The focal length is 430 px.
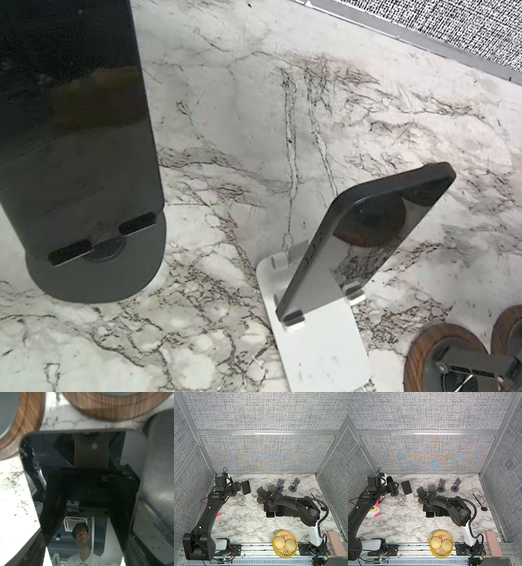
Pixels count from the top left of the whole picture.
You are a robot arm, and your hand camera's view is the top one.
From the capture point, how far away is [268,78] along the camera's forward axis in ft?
1.325

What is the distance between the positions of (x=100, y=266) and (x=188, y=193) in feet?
0.250

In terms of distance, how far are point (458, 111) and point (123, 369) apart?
0.397m

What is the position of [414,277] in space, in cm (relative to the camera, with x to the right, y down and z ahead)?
(14.2, 7.0, 37.1)

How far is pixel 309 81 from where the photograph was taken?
415mm

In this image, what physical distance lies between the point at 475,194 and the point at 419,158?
73 millimetres

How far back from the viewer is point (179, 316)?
32.0 cm

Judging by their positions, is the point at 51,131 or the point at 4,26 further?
the point at 51,131

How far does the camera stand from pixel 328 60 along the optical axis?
43.0cm

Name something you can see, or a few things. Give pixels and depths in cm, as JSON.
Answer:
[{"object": "dark round phone stand", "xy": [96, 268], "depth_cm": 31.8}, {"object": "black phone", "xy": [35, 89], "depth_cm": 19.8}]

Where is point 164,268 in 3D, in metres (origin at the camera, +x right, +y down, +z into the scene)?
(-0.065, 0.048, 0.329)

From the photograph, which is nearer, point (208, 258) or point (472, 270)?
point (208, 258)

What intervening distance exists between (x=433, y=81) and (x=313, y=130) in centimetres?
17.0

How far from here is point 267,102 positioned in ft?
1.298

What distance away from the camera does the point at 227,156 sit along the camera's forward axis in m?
0.369

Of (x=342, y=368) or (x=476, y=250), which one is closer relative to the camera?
(x=342, y=368)

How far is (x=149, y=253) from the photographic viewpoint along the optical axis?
329 millimetres

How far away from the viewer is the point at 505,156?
44.8cm
